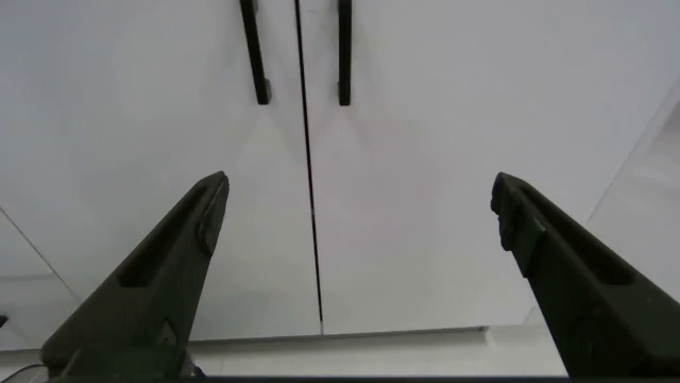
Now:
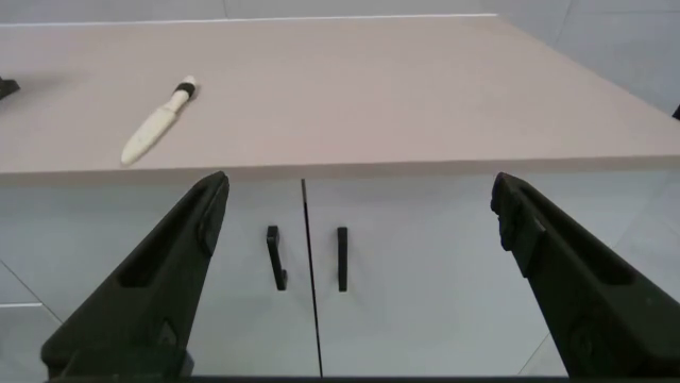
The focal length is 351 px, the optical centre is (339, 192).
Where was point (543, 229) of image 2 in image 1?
on the gripper
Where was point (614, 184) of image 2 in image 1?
out of view
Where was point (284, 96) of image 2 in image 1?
out of view
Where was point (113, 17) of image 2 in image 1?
out of view
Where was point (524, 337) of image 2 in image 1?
[574, 206]
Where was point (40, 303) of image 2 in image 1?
out of view
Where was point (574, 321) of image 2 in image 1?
on the gripper
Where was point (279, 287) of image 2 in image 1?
[261, 101]
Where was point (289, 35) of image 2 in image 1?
out of view
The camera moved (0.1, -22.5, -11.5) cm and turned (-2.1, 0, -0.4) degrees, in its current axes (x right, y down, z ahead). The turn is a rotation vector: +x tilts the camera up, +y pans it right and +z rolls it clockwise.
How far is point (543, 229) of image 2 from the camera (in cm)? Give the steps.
Same point in image 1: it moves with the camera, so can't triangulate
Depth by eye ≈ 9.2 cm
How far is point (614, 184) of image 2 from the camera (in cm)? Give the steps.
Same point in image 1: out of view, so can't triangulate
Depth by eye ≈ 37.7 cm
